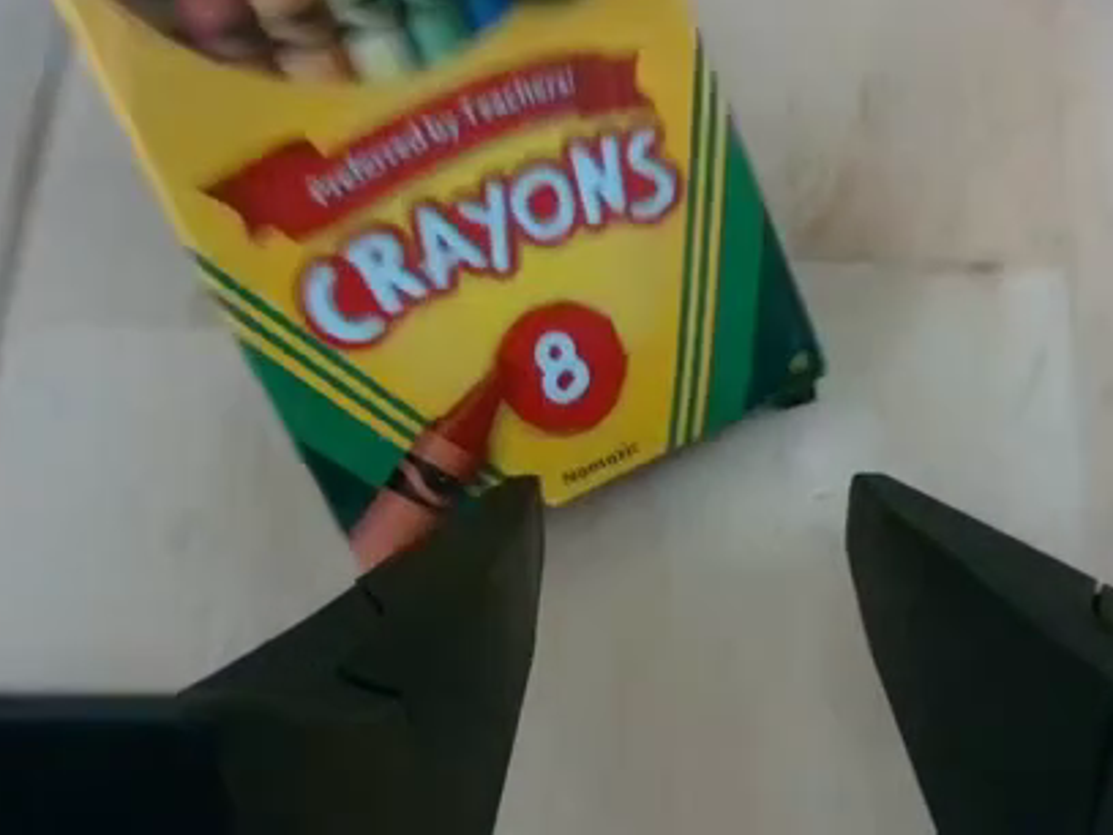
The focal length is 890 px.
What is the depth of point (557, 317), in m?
0.115
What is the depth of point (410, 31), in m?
0.105
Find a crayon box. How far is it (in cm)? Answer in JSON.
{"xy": [437, 143], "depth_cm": 10.7}
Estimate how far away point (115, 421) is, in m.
0.141
